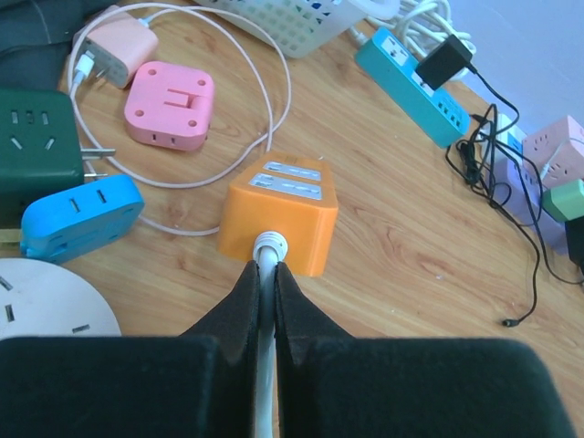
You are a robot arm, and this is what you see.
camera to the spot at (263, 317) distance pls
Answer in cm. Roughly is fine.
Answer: The depth is 13 cm.
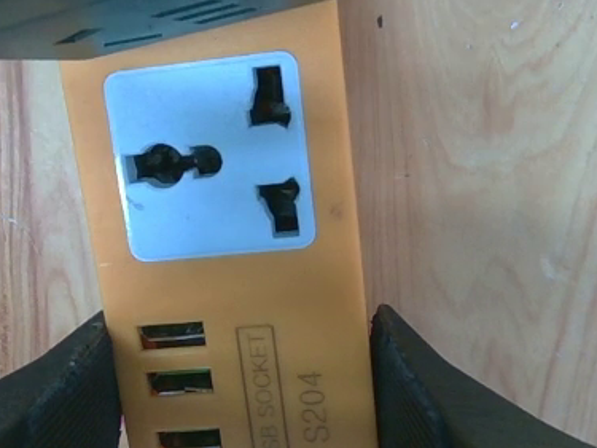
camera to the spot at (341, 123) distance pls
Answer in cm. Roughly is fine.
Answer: The depth is 12 cm.
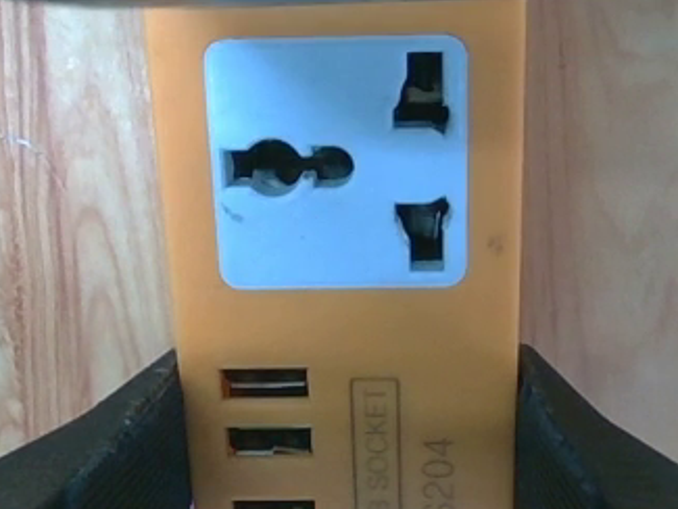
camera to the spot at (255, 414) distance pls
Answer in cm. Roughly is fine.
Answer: The depth is 13 cm.
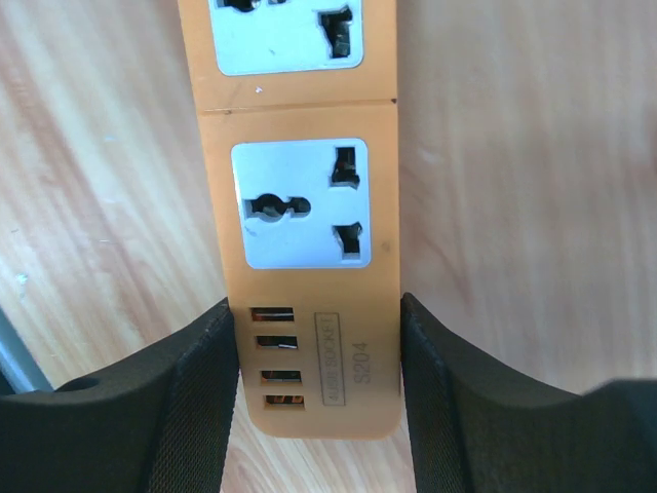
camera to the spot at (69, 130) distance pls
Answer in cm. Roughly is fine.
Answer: The depth is 15 cm.
